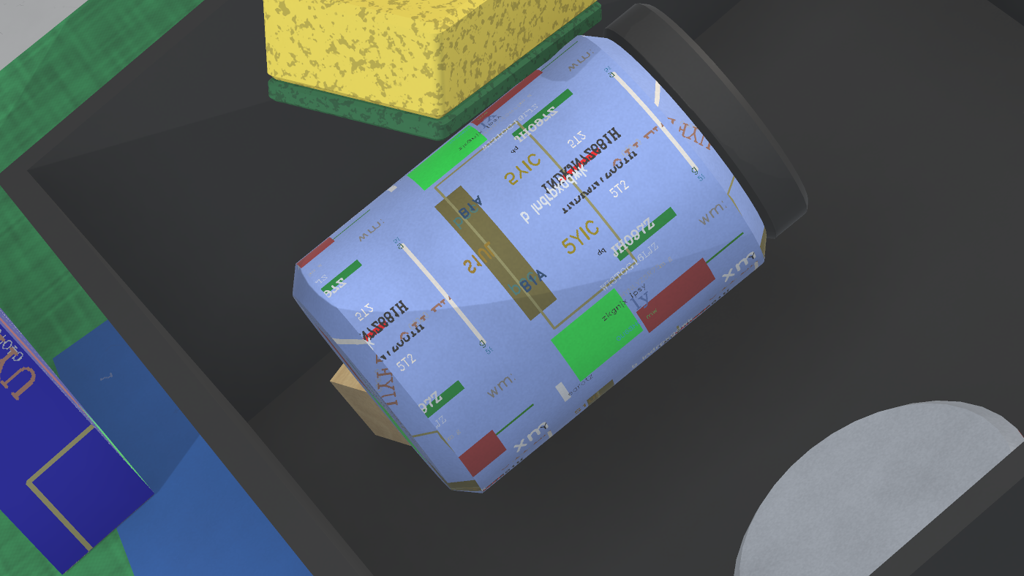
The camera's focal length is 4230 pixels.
Give the depth of the spot at (949, 547) relative to the camera. Report lengths in centimetres. Leave out the unit.
91.5
Distance of the jar at (551, 245) from the lens? Report lengths in centimetres. Leave out the unit.
112.1
Checking: how far is the spot at (867, 421) from my camera right now? Report lengths in centimetres. Leave out the unit.
108.0
I need to know if the spot at (613, 136) is closer than 60 cm to the camera. Yes or no?
no
Compare the depth of the spot at (973, 479) and the spot at (241, 268); which is closer to the camera?
spot at (973, 479)
please estimate depth for the spot at (930, 218)
Report lengths in centimetres. Leave out the unit.
117.5
